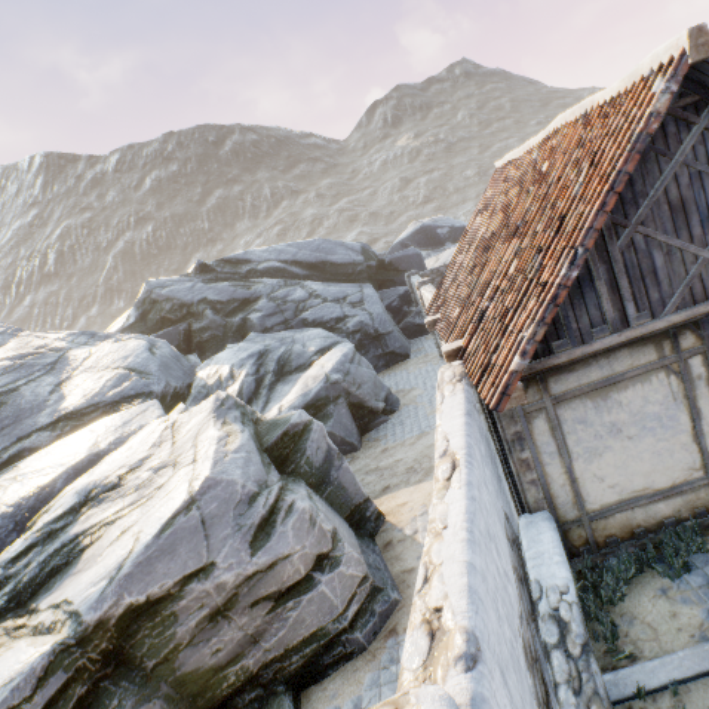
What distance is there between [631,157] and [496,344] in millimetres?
2596

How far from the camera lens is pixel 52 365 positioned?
15862 millimetres

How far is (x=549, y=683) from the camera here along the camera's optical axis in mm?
4701

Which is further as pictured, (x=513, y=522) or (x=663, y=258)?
(x=513, y=522)

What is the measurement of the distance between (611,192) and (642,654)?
5001 mm

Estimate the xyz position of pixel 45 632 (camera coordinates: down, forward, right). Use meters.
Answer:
(3.26, 6.18, -3.65)

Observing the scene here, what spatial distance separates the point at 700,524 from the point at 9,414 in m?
15.7

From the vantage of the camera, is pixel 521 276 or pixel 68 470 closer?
pixel 521 276

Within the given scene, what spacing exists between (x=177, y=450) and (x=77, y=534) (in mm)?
1683

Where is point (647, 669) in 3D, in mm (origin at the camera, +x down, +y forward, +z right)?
(3257, 5031, 3064)

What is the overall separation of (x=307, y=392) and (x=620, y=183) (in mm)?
10392

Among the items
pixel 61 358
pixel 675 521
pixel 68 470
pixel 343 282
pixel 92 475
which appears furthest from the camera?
pixel 343 282

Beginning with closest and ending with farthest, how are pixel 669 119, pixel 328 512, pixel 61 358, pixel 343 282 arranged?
pixel 669 119 → pixel 328 512 → pixel 61 358 → pixel 343 282

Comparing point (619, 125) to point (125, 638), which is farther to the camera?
point (125, 638)

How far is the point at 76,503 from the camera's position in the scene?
26.0 feet

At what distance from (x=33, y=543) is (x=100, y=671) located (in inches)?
117

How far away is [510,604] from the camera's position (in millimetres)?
3972

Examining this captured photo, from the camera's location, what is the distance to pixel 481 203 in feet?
38.1

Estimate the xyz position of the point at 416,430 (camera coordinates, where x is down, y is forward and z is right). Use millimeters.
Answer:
(2048, 13181, 1732)

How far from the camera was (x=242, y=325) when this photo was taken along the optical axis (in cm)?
2137

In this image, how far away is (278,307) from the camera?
21.7 meters

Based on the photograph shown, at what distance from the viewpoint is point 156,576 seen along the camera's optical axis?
19.2ft

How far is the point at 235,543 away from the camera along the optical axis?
6.22m
